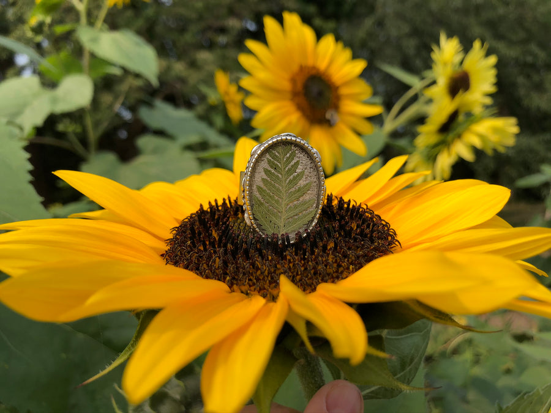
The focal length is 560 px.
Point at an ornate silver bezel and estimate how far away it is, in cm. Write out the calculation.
Location: (250, 171)
Edge pixels: (245, 220), (310, 145)
Size in pixels = √((310 - 245)² + (220 - 145)²) = 99 px
Actual size ≈ 2.6 cm
Depth = focal length × actual size / size in pixels = 560 × 2.6 / 99 = 14.7 cm
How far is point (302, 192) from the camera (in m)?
0.150
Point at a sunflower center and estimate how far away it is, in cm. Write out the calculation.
Location: (275, 254)
Edge pixels: (164, 252), (398, 243)
Size in pixels = √((398 - 164)² + (252 - 243)²) = 234 px
Actual size ≈ 6.3 cm
Depth = focal length × actual size / size in pixels = 560 × 6.3 / 234 = 15.1 cm
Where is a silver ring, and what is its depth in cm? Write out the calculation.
Location: (283, 186)
Edge pixels: (279, 235), (289, 133)
Size in pixels = √((289 - 279)² + (235 - 133)²) = 102 px
Actual size ≈ 2.7 cm
Depth = focal length × actual size / size in pixels = 560 × 2.7 / 102 = 14.8 cm
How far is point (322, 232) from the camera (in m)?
0.156
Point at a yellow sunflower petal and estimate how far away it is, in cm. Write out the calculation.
Location: (436, 280)
Edge pixels: (319, 286), (536, 282)
Size in pixels = √((536 - 319)² + (286 - 282)²) = 217 px
Actual size ≈ 4.3 cm
Depth = focal length × actual size / size in pixels = 560 × 4.3 / 217 = 11.1 cm
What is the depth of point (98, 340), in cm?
16.6
